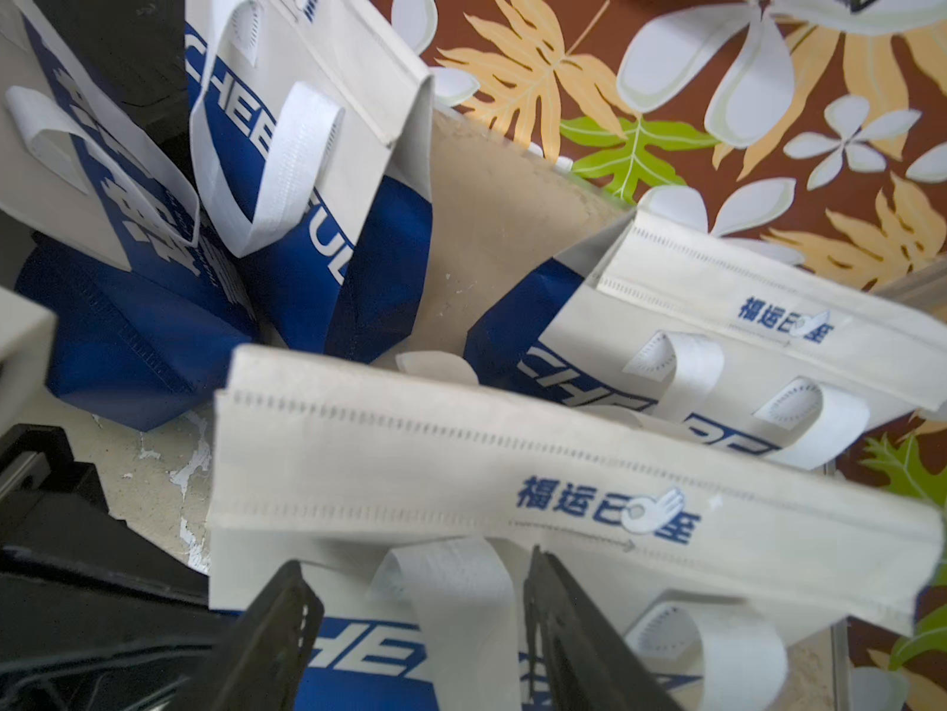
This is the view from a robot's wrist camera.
> From the wrist camera view, is the white handle strap at pixel <311, 112> on the gripper's left side? Reply YES or NO.
YES.
> wrist view, fingers at the white handle strap at pixel <311, 112>, up or down?
Up.
> What's the z-distance of the white handle strap at pixel <311, 112> from the camera?
18.8 centimetres.
